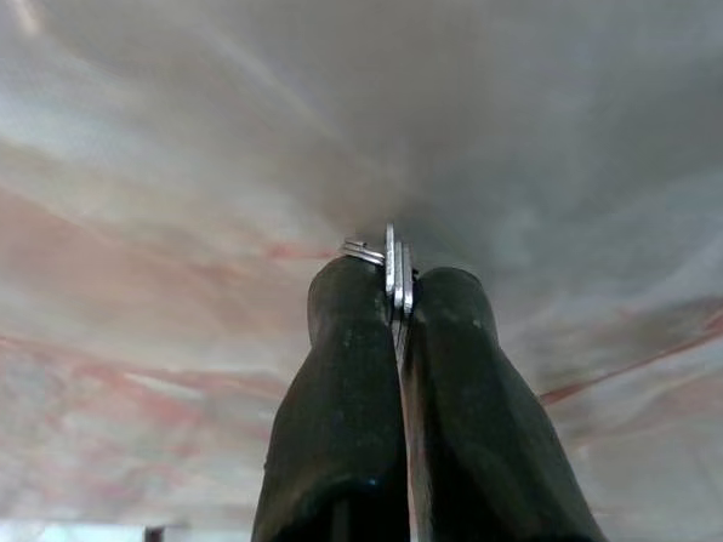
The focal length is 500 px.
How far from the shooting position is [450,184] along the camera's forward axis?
0.096 meters

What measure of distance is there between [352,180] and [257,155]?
0.060 feet

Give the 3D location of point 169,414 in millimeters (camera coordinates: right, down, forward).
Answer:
(-81, 60, 204)

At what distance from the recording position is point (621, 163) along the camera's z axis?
90 millimetres

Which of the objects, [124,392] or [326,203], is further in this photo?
[124,392]

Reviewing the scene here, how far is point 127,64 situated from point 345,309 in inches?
2.05

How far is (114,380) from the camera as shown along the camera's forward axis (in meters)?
0.180

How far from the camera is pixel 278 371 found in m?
0.169

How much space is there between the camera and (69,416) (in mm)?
210

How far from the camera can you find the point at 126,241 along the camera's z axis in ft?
0.364

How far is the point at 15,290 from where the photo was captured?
0.425ft

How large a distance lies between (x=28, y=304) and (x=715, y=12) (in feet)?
0.540

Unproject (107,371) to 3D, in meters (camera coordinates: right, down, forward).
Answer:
(-0.091, 0.036, 0.174)

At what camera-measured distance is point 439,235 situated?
0.349 feet

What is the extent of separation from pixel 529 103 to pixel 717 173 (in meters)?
0.040

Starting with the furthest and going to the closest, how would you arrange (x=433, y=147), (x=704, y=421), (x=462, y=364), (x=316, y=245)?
1. (x=704, y=421)
2. (x=316, y=245)
3. (x=433, y=147)
4. (x=462, y=364)

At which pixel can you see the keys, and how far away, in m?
(393, 266), 0.090 m

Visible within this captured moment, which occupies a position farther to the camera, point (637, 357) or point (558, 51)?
point (637, 357)
